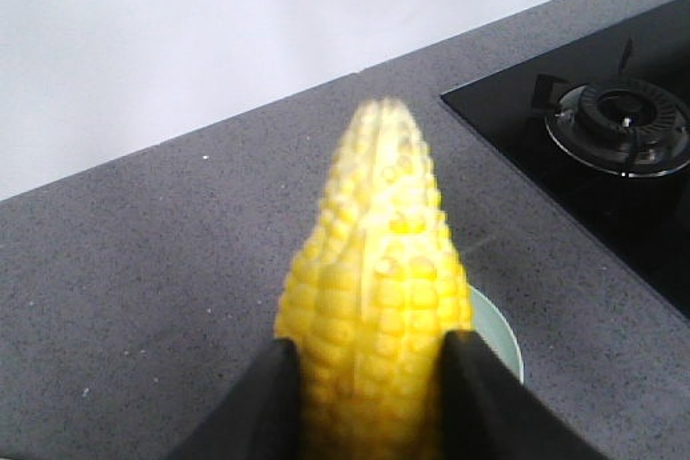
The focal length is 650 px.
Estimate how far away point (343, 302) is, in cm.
11.3
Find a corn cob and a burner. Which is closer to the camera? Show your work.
Corn cob: at (376, 291), depth ≈ 11.3 cm
Burner: at (625, 127), depth ≈ 73.7 cm
Compare the depths: 11.3 < 73.7
Answer: corn cob
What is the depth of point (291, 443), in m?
0.100
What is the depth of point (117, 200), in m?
0.709
